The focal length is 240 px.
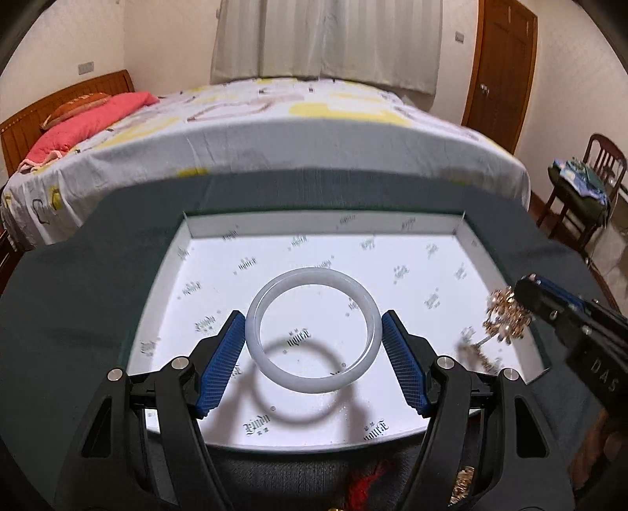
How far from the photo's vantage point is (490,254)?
208 mm

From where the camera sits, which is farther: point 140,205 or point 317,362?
point 140,205

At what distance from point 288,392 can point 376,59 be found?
1.856m

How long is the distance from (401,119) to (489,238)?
1.078ft

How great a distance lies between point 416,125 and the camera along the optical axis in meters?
0.424

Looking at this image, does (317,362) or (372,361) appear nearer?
(372,361)

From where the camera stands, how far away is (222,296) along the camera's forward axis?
0.197m

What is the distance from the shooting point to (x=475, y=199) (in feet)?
1.268

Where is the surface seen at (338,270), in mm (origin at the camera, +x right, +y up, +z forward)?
(23, -15, 224)

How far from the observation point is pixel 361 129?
1.315 ft

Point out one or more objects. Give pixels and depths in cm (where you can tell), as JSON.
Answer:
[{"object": "shallow open box", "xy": [412, 251], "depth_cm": 24.6}, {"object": "pale jade bangle", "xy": [314, 375]}, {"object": "chair", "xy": [578, 204]}, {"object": "dark green cloth", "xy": [90, 275]}, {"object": "bed", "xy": [275, 129], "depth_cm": 40.1}]

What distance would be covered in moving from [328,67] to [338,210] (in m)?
1.651

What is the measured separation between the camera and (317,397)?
141mm

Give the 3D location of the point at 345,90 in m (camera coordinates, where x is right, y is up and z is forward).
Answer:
(0.139, 0.736, 0.907)

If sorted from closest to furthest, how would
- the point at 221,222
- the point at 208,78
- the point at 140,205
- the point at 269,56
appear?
the point at 221,222, the point at 140,205, the point at 269,56, the point at 208,78

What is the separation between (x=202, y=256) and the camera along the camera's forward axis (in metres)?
0.229

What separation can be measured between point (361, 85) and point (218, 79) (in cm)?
103.3

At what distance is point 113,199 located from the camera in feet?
1.154
